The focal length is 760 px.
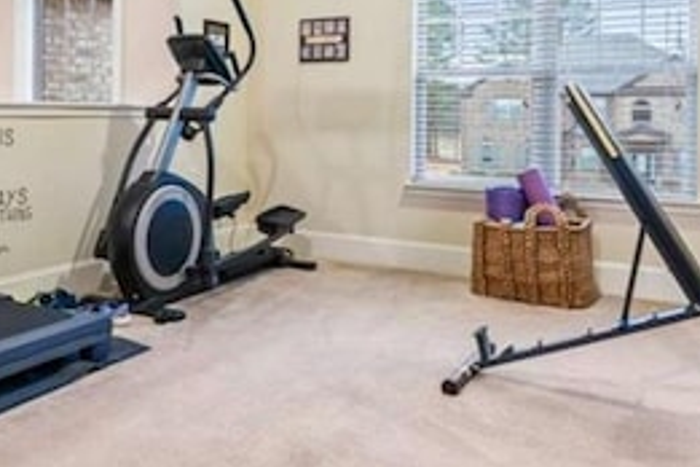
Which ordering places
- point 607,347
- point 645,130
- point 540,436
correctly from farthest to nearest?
point 645,130 > point 607,347 > point 540,436

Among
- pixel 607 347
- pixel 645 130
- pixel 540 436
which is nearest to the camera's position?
pixel 540 436

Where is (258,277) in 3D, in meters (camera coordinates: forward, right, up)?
(4.84, -0.60, -0.26)

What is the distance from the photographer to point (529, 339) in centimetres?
385

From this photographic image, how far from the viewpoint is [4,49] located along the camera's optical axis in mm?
5724

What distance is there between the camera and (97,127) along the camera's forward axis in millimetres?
4269

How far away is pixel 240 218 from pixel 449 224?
148 centimetres

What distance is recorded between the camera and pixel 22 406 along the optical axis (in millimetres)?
2689

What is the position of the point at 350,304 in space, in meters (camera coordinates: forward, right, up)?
(4.32, -0.03, -0.37)

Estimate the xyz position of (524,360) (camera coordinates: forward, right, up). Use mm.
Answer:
(3516, 706, -514)

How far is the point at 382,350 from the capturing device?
3585 mm

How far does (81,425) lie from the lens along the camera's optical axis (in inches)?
102

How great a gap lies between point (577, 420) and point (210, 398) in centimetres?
130

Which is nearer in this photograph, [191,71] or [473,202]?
[191,71]

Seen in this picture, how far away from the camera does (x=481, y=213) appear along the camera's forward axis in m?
5.05

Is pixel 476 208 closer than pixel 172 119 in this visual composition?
No

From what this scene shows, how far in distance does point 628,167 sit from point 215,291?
7.82ft

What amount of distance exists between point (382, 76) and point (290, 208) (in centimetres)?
111

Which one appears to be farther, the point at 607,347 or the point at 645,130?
the point at 645,130

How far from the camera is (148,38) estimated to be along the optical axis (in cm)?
492

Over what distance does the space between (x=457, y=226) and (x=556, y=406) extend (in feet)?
7.09

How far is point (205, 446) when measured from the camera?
98.8 inches

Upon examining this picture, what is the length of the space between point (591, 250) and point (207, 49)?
8.13ft
